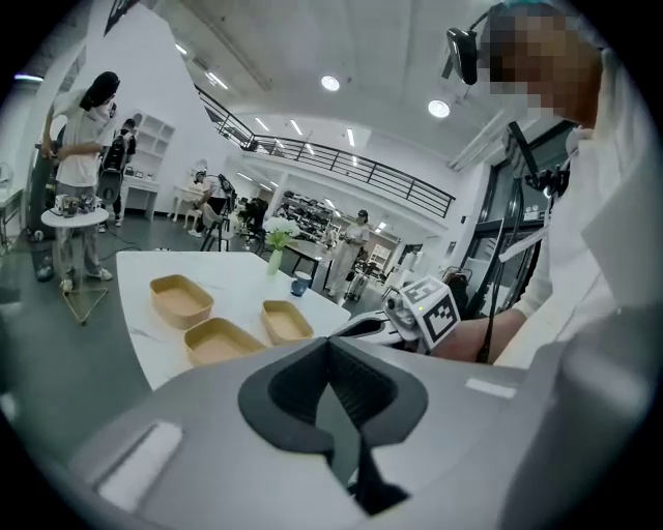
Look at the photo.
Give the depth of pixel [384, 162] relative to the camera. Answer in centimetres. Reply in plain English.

The range from the camera to pixel [384, 162] is 399.0 cm.

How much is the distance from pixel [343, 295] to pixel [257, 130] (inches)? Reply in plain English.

The vector from pixel [343, 295] to pixel [257, 130] has a length of 261.8 in.

